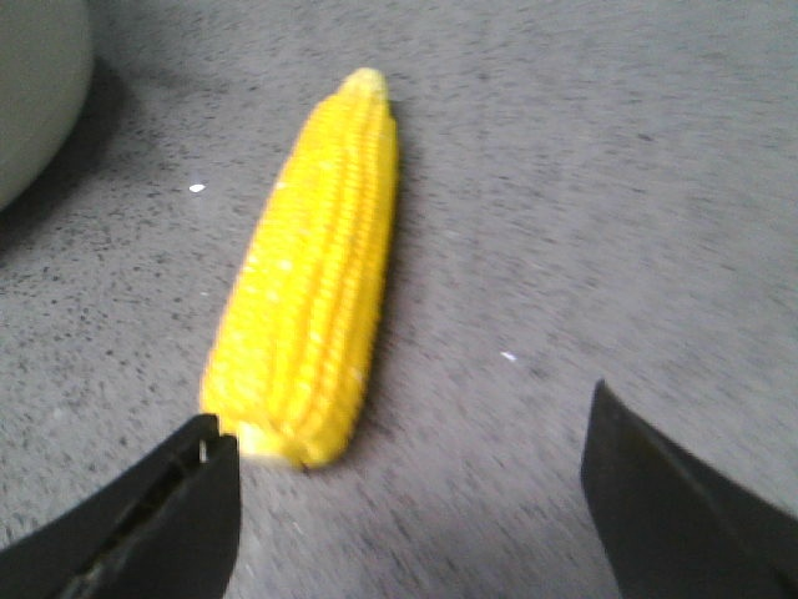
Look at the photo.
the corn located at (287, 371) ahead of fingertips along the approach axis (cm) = 6.9
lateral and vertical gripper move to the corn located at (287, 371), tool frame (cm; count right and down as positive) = (-3.7, 2.0)
